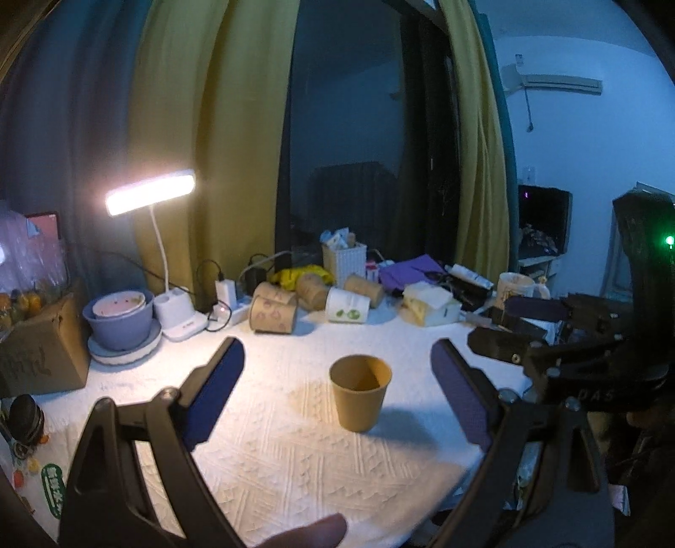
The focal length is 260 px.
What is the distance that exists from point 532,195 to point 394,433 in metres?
1.984

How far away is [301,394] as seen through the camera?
13.23 inches

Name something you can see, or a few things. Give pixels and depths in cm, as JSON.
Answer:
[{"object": "brown paper cup", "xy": [361, 392], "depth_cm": 24.0}, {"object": "white textured tablecloth", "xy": [295, 464], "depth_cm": 22.1}]

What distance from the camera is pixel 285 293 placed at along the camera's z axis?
22.15 inches

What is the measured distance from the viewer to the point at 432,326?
0.506m

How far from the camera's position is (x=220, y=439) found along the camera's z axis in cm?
24.2

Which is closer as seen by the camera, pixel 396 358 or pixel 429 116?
pixel 396 358

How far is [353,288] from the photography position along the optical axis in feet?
1.972

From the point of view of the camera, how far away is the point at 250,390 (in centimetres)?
33.6

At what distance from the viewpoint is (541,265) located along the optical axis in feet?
4.046

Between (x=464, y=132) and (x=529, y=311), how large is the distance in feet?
3.860

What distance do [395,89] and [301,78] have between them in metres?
0.618

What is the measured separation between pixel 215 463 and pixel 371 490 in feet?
0.558

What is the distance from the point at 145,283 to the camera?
0.454m

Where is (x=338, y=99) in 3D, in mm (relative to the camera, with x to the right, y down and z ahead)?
(11, -629, 788)

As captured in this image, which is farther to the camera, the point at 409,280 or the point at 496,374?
the point at 409,280

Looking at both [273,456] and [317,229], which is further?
[317,229]

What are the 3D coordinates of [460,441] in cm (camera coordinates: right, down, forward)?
(15.1, 20.3, 23.5)
